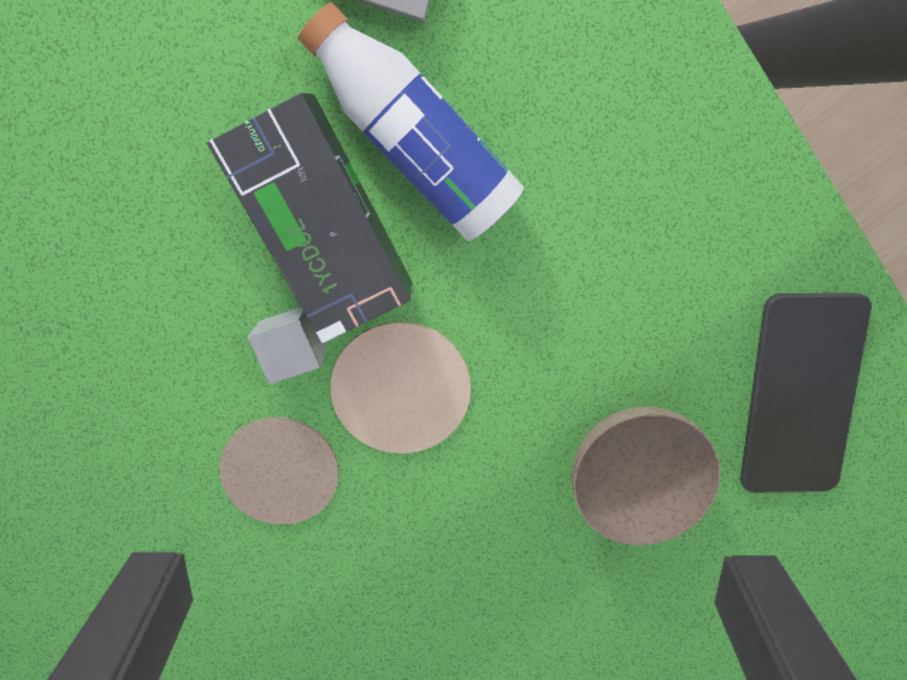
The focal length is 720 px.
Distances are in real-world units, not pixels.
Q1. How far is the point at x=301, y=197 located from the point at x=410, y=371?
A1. 15 cm

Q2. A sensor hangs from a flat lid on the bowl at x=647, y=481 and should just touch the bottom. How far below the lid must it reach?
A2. 4 cm

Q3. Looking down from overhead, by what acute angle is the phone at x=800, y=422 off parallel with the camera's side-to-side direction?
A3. 90°

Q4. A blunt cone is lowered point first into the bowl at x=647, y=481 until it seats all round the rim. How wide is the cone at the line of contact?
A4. 10 cm

